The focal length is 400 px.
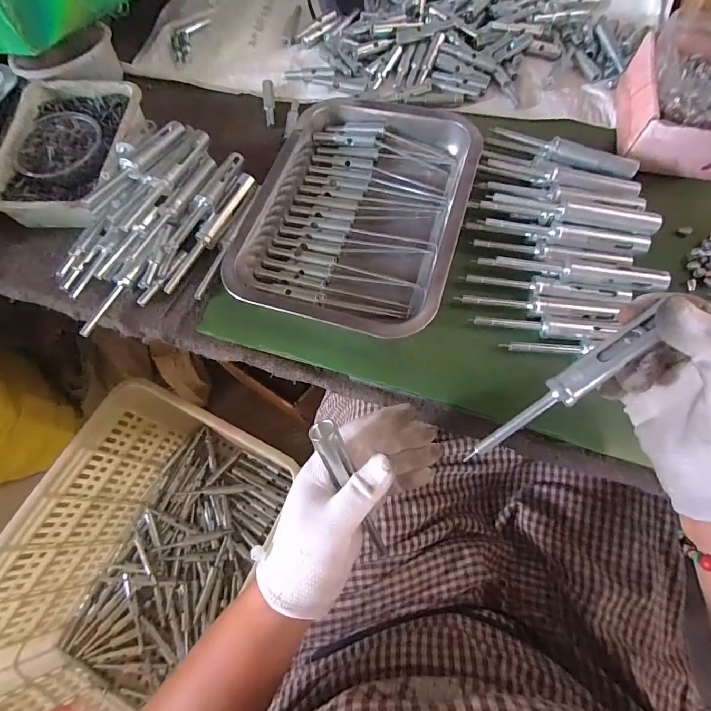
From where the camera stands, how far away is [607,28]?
0.470 metres

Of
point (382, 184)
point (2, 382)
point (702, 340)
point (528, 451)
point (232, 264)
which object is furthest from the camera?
point (2, 382)

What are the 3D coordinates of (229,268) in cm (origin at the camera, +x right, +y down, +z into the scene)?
(-10.8, -7.5, 33.8)

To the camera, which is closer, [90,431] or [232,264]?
[232,264]

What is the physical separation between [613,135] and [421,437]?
15.66 inches

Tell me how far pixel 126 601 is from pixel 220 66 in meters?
0.939

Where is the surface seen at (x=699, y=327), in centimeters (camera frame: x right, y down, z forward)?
(16.7, -1.3, 19.2)

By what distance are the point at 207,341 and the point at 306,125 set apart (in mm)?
245

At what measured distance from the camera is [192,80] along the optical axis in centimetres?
48.9

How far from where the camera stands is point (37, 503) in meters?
0.598

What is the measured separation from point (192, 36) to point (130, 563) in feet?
3.011

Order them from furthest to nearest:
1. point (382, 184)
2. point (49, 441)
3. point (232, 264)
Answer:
point (49, 441) > point (382, 184) > point (232, 264)

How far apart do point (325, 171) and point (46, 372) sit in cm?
85.4

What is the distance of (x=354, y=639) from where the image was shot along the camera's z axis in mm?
362

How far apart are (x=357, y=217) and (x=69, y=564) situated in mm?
822

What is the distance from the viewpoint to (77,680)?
74.0 centimetres

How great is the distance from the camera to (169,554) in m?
0.813

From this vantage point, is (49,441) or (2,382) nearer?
(2,382)

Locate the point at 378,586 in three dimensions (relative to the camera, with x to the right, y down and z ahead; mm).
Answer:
(22, 217, 371)

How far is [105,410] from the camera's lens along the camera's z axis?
25.27 inches

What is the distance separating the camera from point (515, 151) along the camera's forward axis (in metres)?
0.408

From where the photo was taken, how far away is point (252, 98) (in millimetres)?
478
